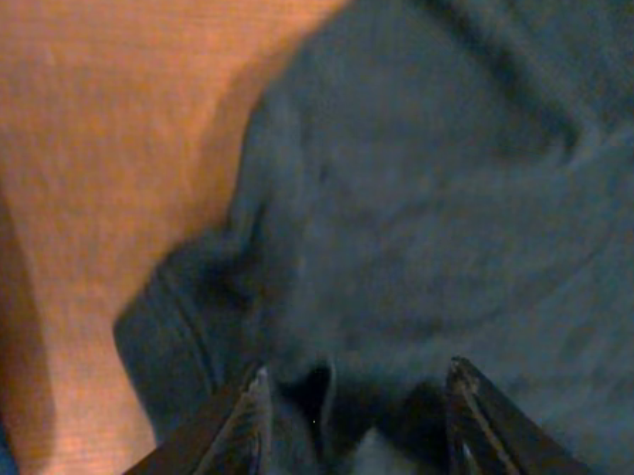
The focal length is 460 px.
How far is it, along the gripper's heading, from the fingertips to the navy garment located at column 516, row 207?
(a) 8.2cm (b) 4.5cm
a
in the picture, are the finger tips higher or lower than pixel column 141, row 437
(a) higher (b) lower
a
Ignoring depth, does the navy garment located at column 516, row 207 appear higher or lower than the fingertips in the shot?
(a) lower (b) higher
b
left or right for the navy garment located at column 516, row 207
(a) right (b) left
a
